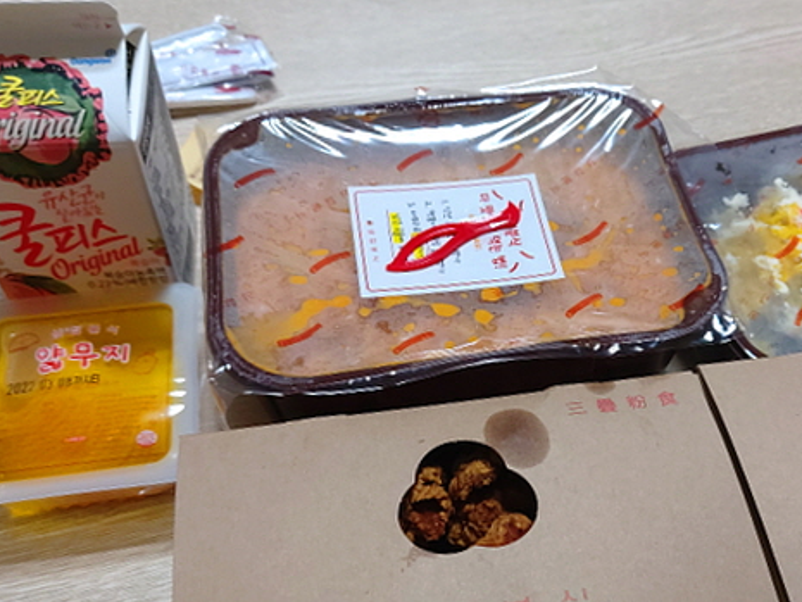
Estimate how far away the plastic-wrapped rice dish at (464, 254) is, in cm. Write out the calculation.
Edges: (206, 306), (721, 264)
Actual size ≈ 24.5 cm
Size in pixels = √((721 - 206)² + (306 - 264)²) = 517 px
Focal length ≈ 800 px
Distance from the camera = focal length · actual size / size in pixels = 800 · 24.5 / 517 = 37.9 cm
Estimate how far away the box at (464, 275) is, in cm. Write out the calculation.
Edges: (204, 307), (717, 252)
Actual size ≈ 24.4 cm
Size in pixels = √((717 - 204)² + (307 - 252)²) = 516 px
Distance from the camera = focal length · actual size / size in pixels = 800 · 24.4 / 516 = 37.8 cm
